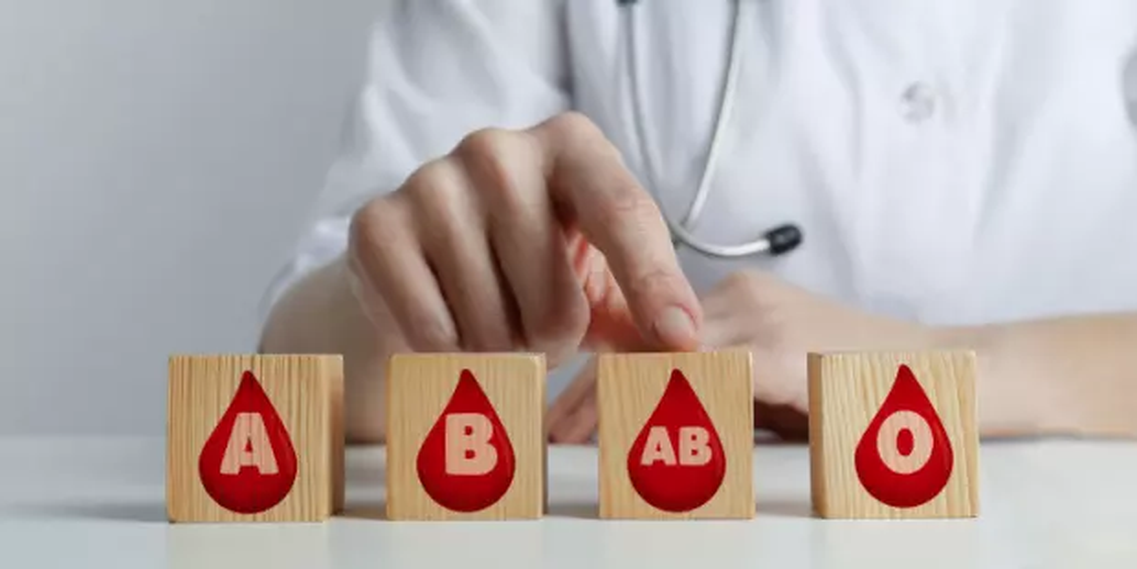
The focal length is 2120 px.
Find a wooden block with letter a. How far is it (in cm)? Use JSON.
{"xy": [253, 437], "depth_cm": 56.5}
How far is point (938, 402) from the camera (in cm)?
56.4
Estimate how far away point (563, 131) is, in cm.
65.9
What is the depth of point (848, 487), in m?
0.558
